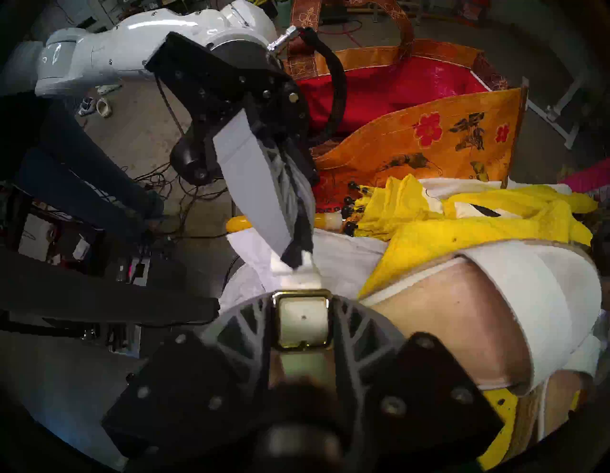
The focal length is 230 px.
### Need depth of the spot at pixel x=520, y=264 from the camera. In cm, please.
10.5 centimeters

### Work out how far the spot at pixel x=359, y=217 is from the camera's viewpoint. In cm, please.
23.9 centimeters

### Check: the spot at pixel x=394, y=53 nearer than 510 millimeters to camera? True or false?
true

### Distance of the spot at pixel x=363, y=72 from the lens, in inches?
12.7 inches

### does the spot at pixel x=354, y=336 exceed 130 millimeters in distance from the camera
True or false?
false

